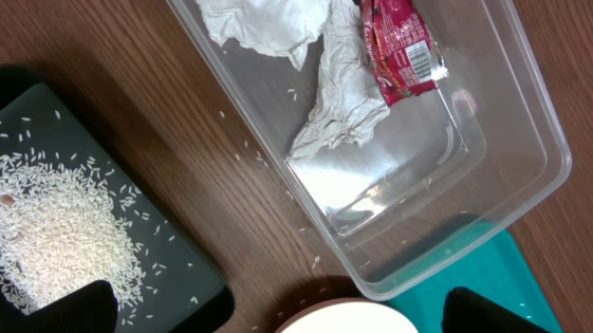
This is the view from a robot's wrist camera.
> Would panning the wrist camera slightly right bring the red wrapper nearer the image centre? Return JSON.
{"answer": "yes"}
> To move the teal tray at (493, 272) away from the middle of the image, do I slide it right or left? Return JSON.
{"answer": "right"}
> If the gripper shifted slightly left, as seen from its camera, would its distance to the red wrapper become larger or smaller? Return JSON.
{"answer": "larger"}
